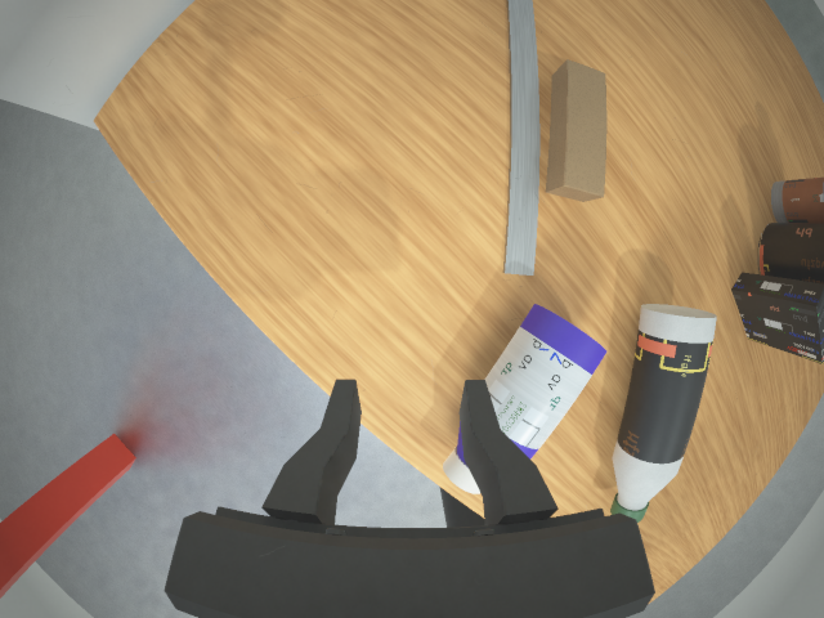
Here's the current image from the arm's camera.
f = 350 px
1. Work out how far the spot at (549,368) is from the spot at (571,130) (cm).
12.8 centimeters
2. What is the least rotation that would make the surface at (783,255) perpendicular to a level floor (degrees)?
0 deg
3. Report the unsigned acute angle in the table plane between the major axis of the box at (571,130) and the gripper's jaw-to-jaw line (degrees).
83 deg
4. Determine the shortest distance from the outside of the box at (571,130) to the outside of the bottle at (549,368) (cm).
6.6 centimeters
